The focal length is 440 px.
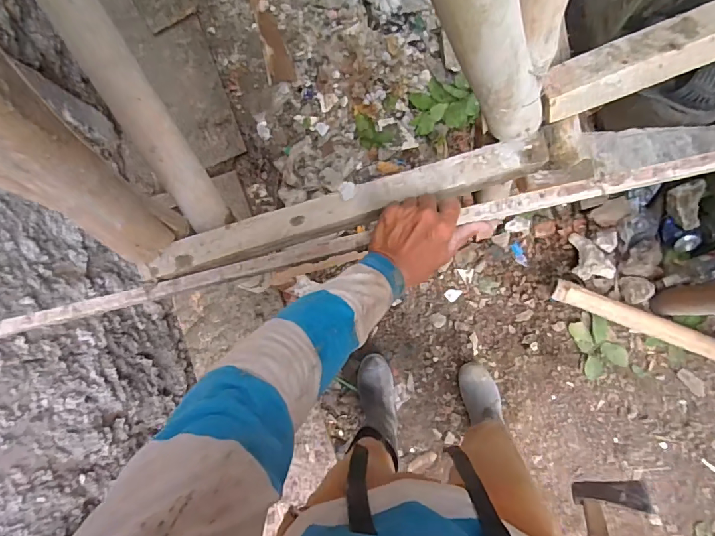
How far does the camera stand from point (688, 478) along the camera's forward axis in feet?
3.882

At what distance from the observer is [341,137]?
1407 mm

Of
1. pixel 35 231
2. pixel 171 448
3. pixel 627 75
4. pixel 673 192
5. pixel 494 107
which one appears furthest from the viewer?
pixel 673 192

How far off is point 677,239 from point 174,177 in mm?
1260

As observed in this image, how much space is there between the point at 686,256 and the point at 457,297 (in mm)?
634

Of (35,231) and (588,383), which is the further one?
(588,383)

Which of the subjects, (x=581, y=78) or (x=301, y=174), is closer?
(x=581, y=78)

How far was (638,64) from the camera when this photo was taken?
0.453m

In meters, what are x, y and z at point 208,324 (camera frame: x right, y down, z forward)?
(-0.424, 0.163, 1.295)

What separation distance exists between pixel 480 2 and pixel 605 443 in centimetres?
131.0

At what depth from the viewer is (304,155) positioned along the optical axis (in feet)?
4.634

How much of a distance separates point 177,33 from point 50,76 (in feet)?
1.449

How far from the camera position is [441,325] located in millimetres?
1303

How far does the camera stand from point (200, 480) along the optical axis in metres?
0.246

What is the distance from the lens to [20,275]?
841 mm

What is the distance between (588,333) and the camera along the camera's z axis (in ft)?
4.061

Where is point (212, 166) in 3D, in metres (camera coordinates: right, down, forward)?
(-0.446, -0.314, 1.400)

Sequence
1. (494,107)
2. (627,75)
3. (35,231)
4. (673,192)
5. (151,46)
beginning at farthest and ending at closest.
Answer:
(151,46) → (673,192) → (35,231) → (627,75) → (494,107)

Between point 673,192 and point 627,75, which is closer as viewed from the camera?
point 627,75

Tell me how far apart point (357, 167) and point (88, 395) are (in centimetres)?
92.2

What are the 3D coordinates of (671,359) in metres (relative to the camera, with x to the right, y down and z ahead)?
(0.897, 0.262, 1.220)

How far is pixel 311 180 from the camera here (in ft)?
4.603

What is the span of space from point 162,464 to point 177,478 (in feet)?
0.057
